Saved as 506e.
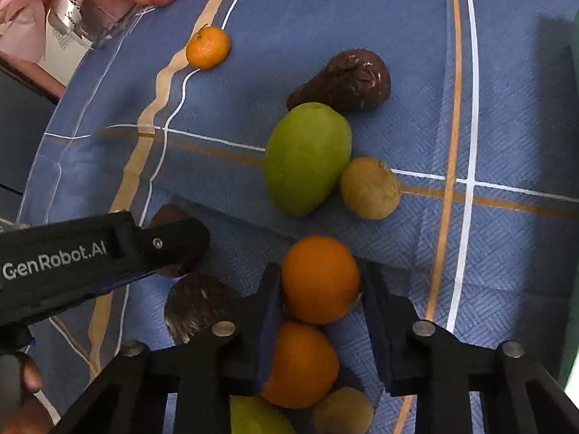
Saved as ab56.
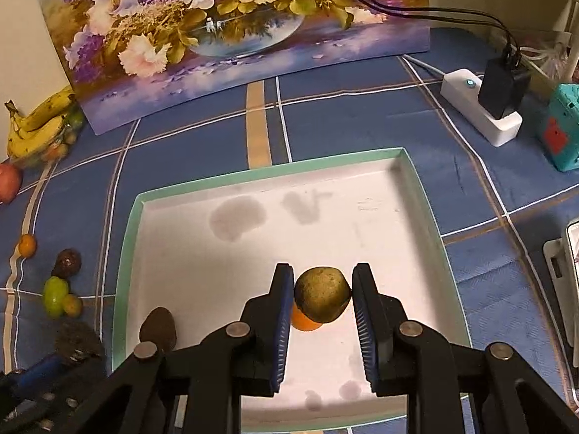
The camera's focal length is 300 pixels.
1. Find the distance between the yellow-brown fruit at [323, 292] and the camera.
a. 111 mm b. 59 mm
a. 111 mm
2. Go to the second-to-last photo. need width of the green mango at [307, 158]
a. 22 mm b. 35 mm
b. 35 mm
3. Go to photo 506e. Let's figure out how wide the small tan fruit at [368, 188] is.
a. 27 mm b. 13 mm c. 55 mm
a. 27 mm
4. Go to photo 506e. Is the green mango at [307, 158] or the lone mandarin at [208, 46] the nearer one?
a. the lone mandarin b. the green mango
b. the green mango
